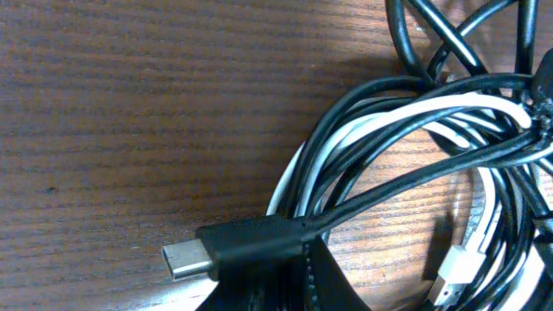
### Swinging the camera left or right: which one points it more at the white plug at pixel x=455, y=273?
right

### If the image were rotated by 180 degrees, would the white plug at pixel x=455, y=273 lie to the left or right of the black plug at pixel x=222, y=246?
left

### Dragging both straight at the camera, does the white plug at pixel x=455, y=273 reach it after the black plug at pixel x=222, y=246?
yes

